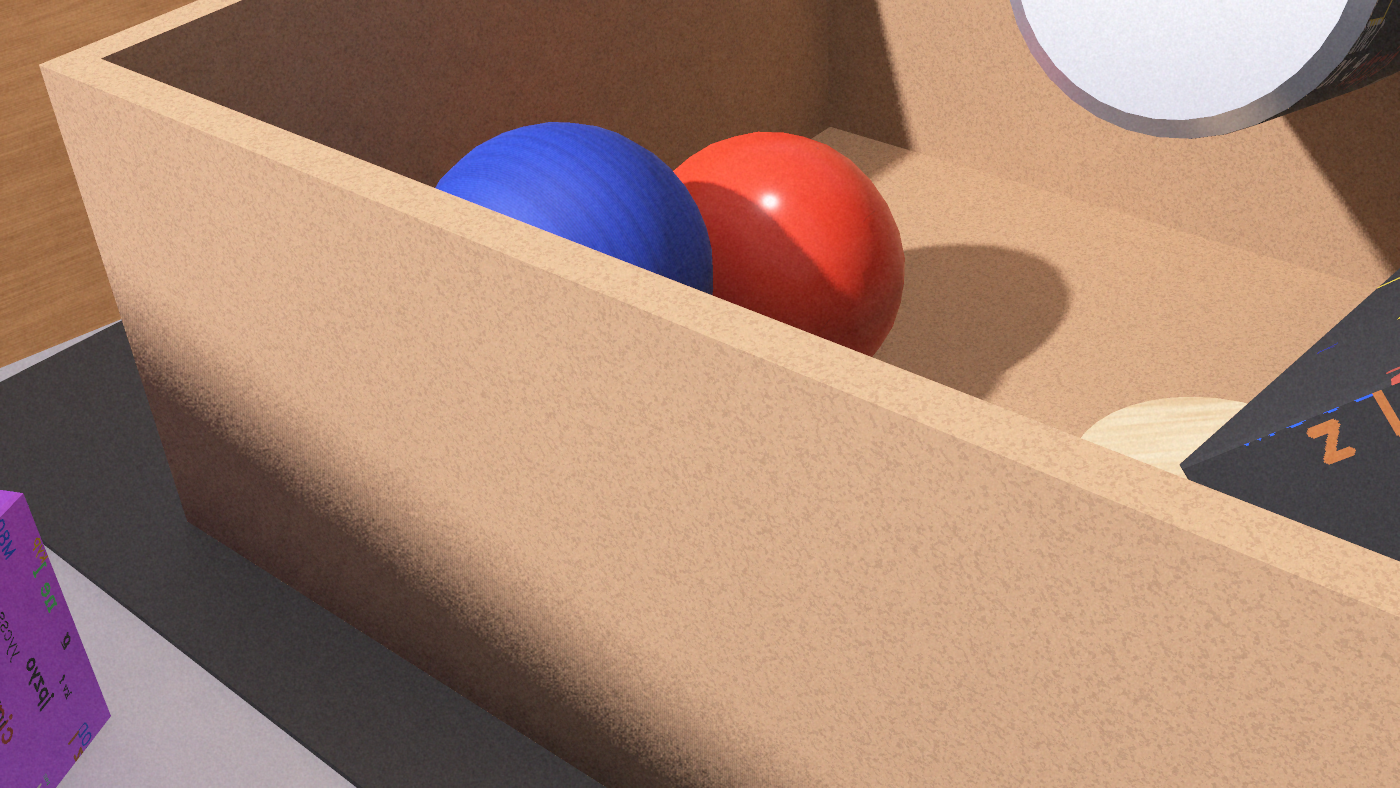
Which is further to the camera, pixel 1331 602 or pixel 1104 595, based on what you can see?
pixel 1104 595

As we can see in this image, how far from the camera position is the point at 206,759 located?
340mm

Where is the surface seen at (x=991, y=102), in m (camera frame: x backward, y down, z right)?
(-0.498, -0.088, 0.088)

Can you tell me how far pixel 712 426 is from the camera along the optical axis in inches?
9.60

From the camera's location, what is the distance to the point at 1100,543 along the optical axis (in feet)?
0.667

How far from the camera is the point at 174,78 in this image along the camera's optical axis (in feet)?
1.143

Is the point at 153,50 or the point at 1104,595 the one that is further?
the point at 153,50

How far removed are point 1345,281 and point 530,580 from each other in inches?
10.25

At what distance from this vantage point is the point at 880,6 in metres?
0.507

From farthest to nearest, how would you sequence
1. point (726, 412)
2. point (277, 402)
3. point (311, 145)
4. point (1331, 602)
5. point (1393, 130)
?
point (1393, 130)
point (277, 402)
point (311, 145)
point (726, 412)
point (1331, 602)

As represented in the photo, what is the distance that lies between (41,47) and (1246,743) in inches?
25.53

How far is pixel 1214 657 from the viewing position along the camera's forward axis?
200 millimetres

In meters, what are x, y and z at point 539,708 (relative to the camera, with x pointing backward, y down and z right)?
(-0.326, 0.062, -0.032)

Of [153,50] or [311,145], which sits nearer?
[311,145]

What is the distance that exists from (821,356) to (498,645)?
0.125 m

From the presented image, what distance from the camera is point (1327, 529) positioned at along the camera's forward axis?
0.856ft

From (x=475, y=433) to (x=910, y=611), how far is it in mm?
92

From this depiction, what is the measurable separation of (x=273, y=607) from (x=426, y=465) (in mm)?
88

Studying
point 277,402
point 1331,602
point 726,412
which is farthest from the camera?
point 277,402

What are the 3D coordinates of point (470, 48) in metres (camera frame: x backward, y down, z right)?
(-0.410, -0.086, -0.057)

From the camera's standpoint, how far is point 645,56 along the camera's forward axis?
46.2 cm

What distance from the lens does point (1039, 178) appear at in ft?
1.639

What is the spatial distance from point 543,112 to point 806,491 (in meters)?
0.228
